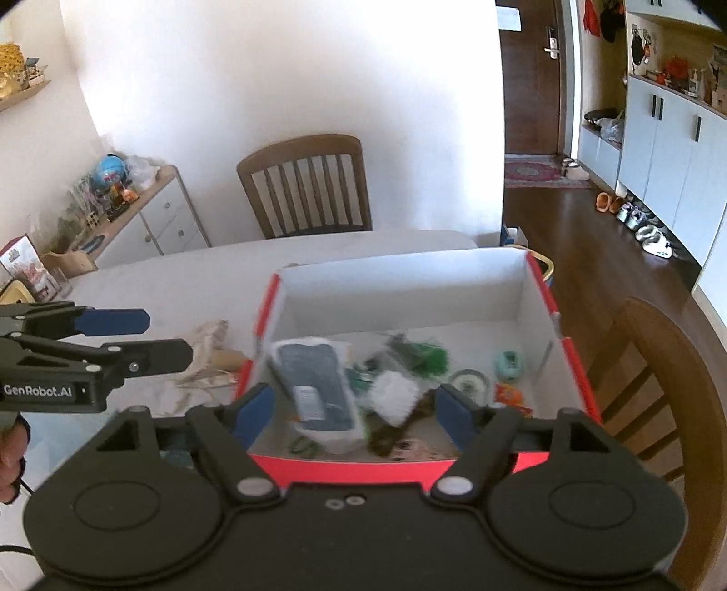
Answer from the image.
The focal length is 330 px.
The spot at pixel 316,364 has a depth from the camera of 0.30 m.
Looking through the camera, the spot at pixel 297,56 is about 0.88 m away.
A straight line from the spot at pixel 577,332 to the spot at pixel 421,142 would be 1.00 m long.
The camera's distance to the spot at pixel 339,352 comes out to 0.32 m.
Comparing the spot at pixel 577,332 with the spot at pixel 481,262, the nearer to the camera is the spot at pixel 481,262.
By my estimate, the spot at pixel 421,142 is 1.09 m from the camera.
